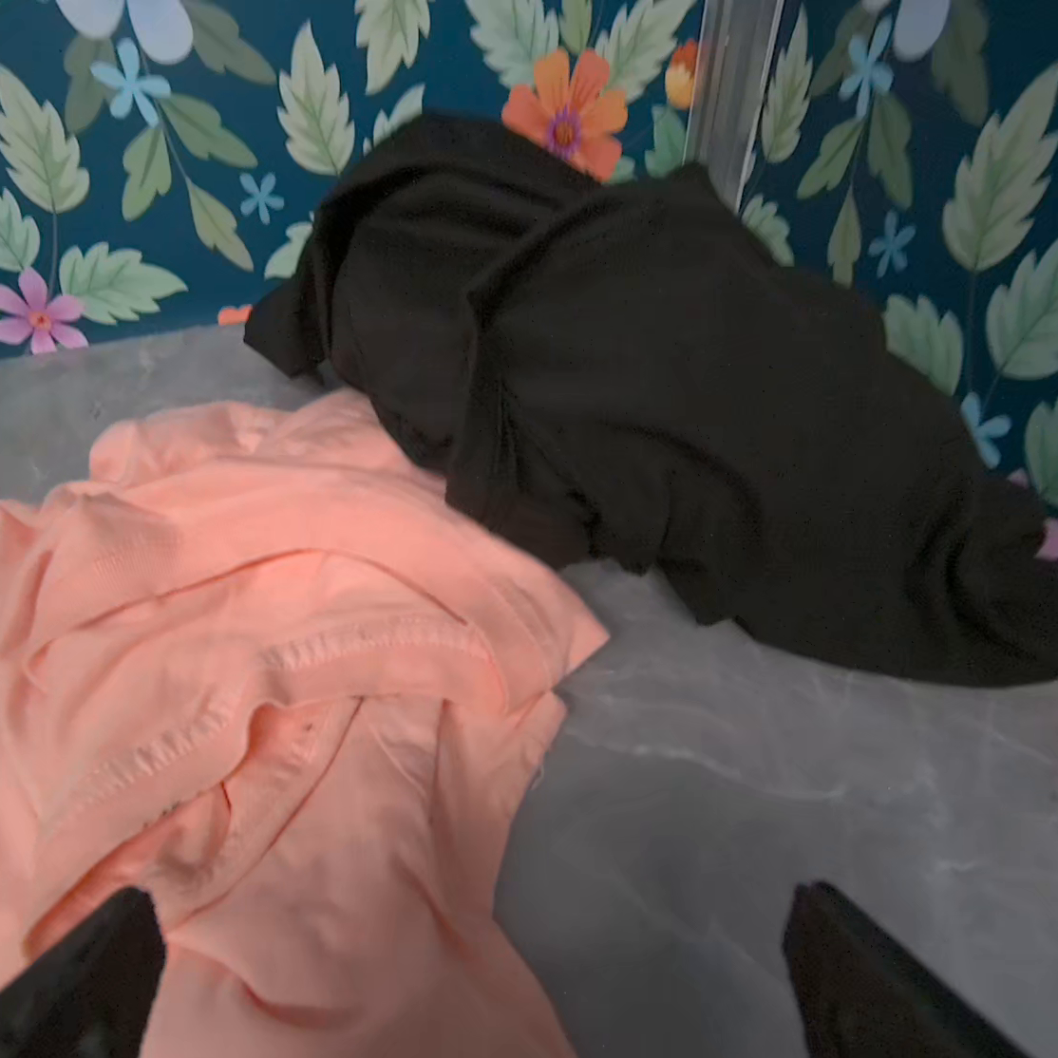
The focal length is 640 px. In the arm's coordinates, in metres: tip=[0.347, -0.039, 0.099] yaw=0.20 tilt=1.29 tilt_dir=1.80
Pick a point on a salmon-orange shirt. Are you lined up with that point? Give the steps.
Salmon-orange shirt: at (255, 691)
Where the gripper would land if lowered straight down: (487, 1027)
Error right in the image: about -0.068 m
Error up in the image: about 0.082 m
Image right, in the arm's axes = (cos(yaw), sin(yaw)) = (cos(0.20), sin(0.20)) = (0.980, 0.199)
Image up, in the arm's axes = (-sin(yaw), cos(yaw)) = (-0.199, 0.980)
Move = error right * image right + error up * image up = -0.068 * (0.980, 0.199) + 0.082 * (-0.199, 0.980) = (-0.083, 0.067) m
Target = tip + move = (0.347, -0.039) + (-0.083, 0.067) = (0.264, 0.028) m
Distance to move = sqrt((-0.083)^2 + 0.067^2) = 0.107 m
Lined up (within 0.02 m)? 0.107 >= 0.02, so no
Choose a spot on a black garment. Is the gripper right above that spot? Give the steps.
Black garment: at (651, 394)
Where the gripper would land if lowered straight down: (487, 1027)
Error right in the image: about 0.054 m
Error up in the image: about 0.127 m
Image right, in the arm's axes = (cos(yaw), sin(yaw)) = (cos(0.20), sin(0.20)) = (0.980, 0.199)
Image up, in the arm's axes = (-sin(yaw), cos(yaw)) = (-0.199, 0.980)
Move = error right * image right + error up * image up = 0.054 * (0.980, 0.199) + 0.127 * (-0.199, 0.980) = (0.028, 0.135) m
Target = tip + move = (0.347, -0.039) + (0.028, 0.135) = (0.375, 0.096) m
Distance to move = sqrt(0.028^2 + 0.135^2) = 0.138 m
Lined up (within 0.02 m)? 0.138 >= 0.02, so no
